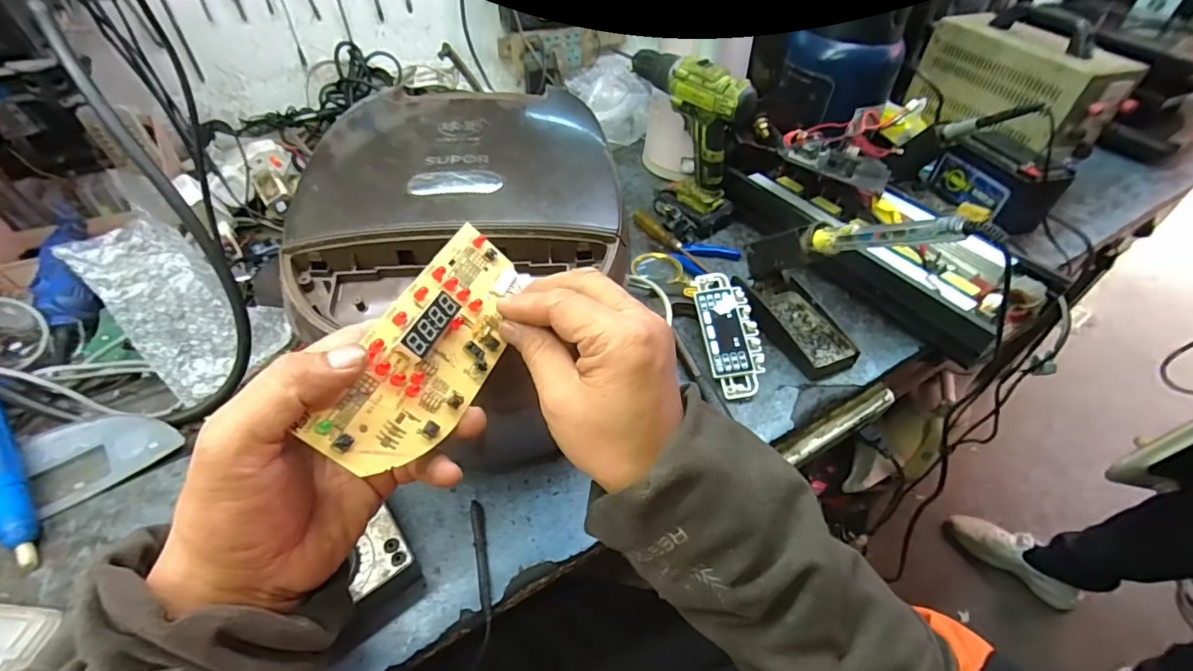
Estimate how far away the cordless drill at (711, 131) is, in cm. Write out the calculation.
Edge pixels: (675, 54), (704, 238)
Actual size ≈ 26.7 cm
Size in pixels = √((704 − 675)² + (238 − 54)²) = 186 px
Focal length ≈ 510 px
Distance from the camera = focal length × actual size ÷ size in pixels = 510 × 26.7 ÷ 186 = 73.2 cm
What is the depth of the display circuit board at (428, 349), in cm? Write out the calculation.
Edge pixels: (503, 254), (344, 469)
Actual size ≈ 14.2 cm
Size in pixels = √((503 − 344)² + (469 − 254)²) = 267 px
Distance from the camera = focal length × actual size ÷ size in pixels = 510 × 14.2 ÷ 267 = 27.1 cm
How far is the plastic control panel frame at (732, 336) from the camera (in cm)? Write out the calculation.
Edge pixels: (714, 272), (746, 399)
Actual size ≈ 14.8 cm
Size in pixels = √((746 − 714)² + (399 − 272)²) = 131 px
Distance from the camera = focal length × actual size ÷ size in pixels = 510 × 14.8 ÷ 131 = 57.6 cm
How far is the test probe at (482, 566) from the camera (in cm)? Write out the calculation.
Edge pixels: (476, 500), (486, 618)
Actual size ≈ 9.9 cm
Size in pixels = √((486 − 476)² + (618 − 500)²) = 118 px
Distance from the camera = focal length × actual size ÷ size in pixels = 510 × 9.9 ÷ 118 = 42.8 cm
